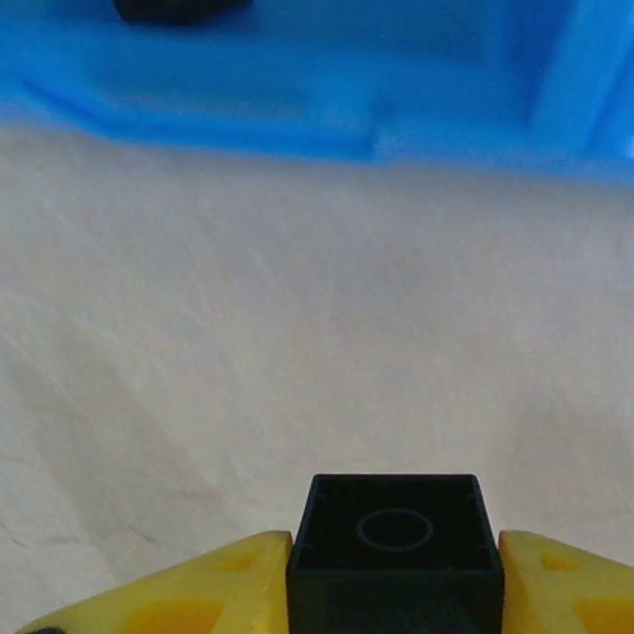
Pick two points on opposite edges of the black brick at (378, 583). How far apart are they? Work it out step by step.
Real size ≈ 3.1 cm
Opposite edges: (287, 583), (503, 583)
Apparent size = 503 - 287 = 216 px
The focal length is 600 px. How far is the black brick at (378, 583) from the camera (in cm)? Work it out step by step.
Distance = focal length * real size / apparent size = 600 * 3.1 / 216 = 8.6 cm
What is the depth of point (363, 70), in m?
0.116
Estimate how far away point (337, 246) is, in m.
0.175
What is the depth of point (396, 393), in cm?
17.9
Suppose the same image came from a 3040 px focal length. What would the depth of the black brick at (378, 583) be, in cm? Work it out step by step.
Distance = focal length * real size / apparent size = 3040 * 3.1 / 216 = 43.6 cm
